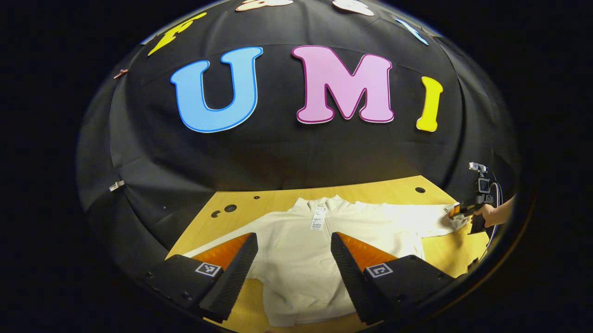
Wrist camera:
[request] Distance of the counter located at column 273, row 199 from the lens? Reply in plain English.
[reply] In this image, the depth of the counter located at column 273, row 199 is roughly 0.589 m.
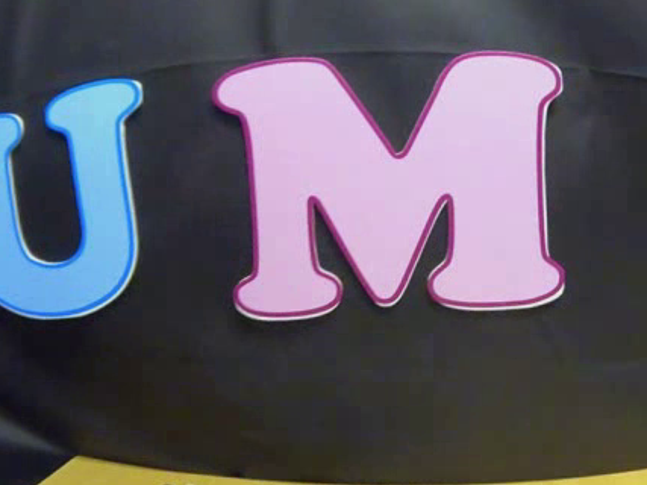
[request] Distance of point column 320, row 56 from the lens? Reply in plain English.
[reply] In this image, the depth of point column 320, row 56 is roughly 0.477 m.
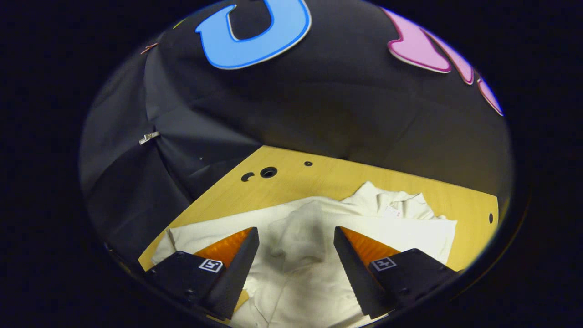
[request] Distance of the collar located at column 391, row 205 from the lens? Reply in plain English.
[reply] In this image, the depth of the collar located at column 391, row 205 is roughly 0.270 m.
